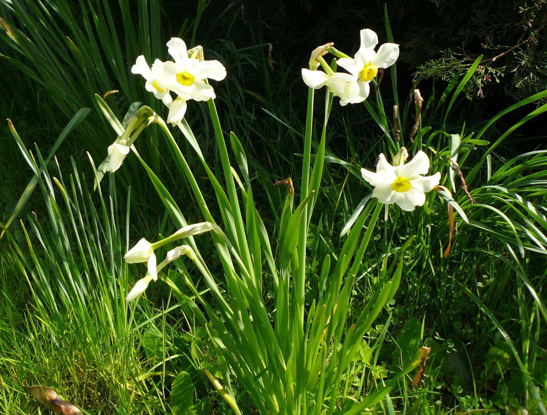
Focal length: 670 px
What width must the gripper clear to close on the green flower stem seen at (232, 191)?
5 mm

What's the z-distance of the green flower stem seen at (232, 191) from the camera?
480 mm

